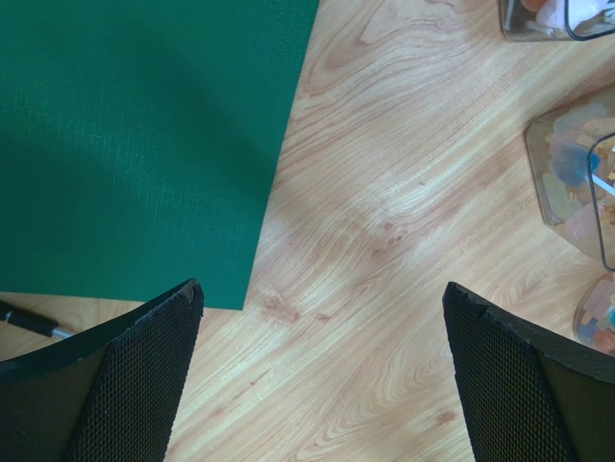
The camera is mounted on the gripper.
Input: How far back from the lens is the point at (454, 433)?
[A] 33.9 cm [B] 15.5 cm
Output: [A]
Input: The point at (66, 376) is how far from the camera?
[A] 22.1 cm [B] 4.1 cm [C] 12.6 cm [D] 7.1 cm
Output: [D]
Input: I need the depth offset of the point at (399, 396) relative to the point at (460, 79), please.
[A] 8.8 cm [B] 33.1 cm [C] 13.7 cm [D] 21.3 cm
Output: [A]
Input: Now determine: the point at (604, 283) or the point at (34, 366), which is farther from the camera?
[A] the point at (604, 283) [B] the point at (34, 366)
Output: [A]
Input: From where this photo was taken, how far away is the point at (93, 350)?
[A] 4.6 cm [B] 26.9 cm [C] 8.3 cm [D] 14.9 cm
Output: [C]
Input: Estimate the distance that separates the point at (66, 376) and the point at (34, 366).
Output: 0.6 cm.
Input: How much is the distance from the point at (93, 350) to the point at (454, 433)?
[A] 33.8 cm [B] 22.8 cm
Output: [A]
